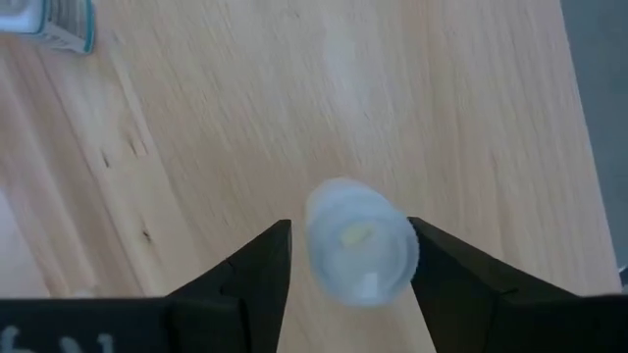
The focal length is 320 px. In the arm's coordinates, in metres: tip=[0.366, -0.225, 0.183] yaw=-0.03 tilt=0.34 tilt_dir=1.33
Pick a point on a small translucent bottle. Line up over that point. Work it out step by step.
Small translucent bottle: pixel (363, 244)
Going straight down, the gripper lands at: (347, 232)
Offset right in the image ≈ 0.003 m
Offset up in the image ≈ -0.001 m
Image right, in the arm's axes = (cos(yaw), sin(yaw)) = (cos(-0.03), sin(-0.03)) = (1.000, -0.030)
Image up, in the arm's axes = (-sin(yaw), cos(yaw)) = (0.030, 1.000)
Move = offset right × image right + offset up × image up = 0.003 × (1.000, -0.030) + (-0.001) × (0.030, 1.000) = (0.003, -0.001) m
Goal = tip + move = (0.366, -0.225) + (0.003, -0.001) = (0.369, -0.226) m
Length of the move = √(0.003² + (-0.001)²) = 0.003 m
Lined up to begin with (within 0.02 m)? 0.003 < 0.02, so yes
